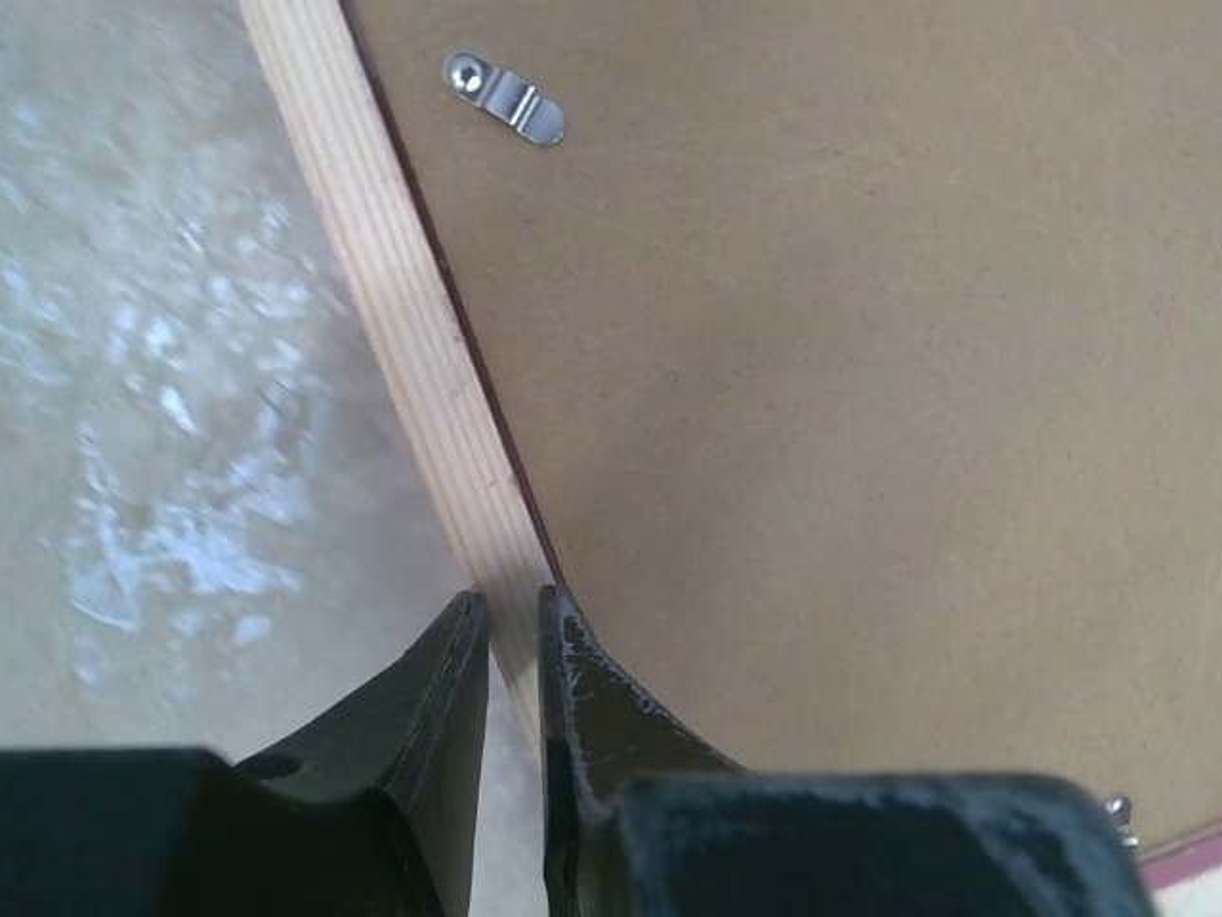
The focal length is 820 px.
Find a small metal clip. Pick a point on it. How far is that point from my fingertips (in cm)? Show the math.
Where the fingertips would meet: pixel (517, 605), depth: about 14.8 cm
Small metal clip: pixel (489, 86), depth: about 14.9 cm
Forward = object depth - fingertip depth = 14.9 - 14.8 = 0.1 cm
Right of the fingertips: about -0.5 cm
Down from the fingertips: about -9.4 cm
Distance = sqrt(forward^2 + right^2 + down^2) = sqrt(0.1^2 + (-0.5)^2 + (-9.4)^2) = 9.4 cm
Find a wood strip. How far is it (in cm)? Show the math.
Location: (302, 42)
Edges: (382, 371), (464, 339)
Apparent size = sqrt((464 - 382)^2 + (371 - 339)^2) = 88 px
Actual size: about 1.6 cm
Depth = focal length * actual size / apparent size = 820 * 1.6 / 88 = 14.9 cm
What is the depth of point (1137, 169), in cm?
16.3
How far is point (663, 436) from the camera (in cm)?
16.3
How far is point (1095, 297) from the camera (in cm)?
16.6
